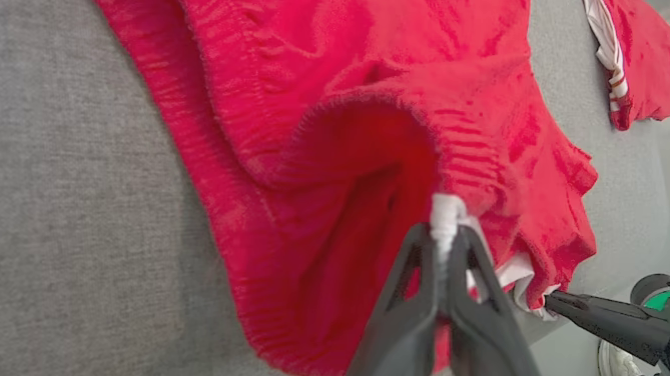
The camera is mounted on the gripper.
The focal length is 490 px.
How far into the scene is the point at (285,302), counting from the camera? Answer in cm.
Close to 16.1 centimetres.
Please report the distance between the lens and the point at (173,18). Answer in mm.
Roughly 152 millimetres.
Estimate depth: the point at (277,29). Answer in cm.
Maybe 16.6 centimetres.
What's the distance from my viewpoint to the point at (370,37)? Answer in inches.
I'd estimate 7.3 inches.
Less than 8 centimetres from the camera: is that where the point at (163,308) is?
No
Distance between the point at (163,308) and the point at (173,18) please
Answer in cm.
8.3 centimetres or so.
